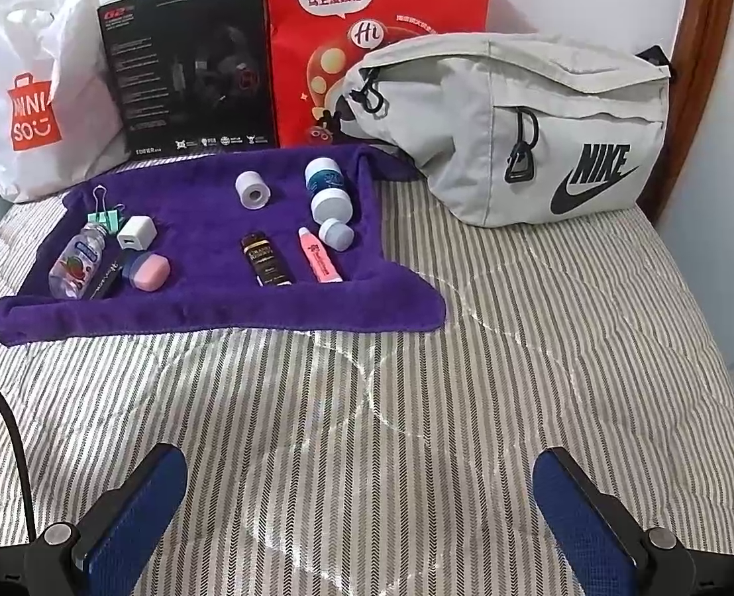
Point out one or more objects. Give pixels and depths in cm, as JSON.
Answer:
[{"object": "grey waist bag", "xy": [519, 126], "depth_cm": 30.5}]

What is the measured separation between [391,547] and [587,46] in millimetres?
508

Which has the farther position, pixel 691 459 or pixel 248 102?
pixel 248 102

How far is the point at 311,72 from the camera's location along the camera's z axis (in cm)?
39.1

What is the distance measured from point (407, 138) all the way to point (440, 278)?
13.0 cm

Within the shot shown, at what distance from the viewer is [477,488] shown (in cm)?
22.1

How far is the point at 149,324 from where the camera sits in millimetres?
281

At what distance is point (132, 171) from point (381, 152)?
282 millimetres

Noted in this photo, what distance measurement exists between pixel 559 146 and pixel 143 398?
398mm

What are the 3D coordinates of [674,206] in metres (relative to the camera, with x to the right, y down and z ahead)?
(0.502, -0.162, 0.519)

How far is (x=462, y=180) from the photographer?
0.348 m

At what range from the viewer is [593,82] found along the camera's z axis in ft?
1.101

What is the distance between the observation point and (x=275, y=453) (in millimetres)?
234

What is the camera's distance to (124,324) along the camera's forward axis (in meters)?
0.279

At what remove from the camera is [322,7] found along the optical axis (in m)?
0.338

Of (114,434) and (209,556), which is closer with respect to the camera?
(209,556)

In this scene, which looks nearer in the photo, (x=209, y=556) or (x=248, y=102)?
(x=209, y=556)

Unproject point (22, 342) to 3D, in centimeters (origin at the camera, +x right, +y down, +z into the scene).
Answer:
(-31.9, 3.3, 27.6)
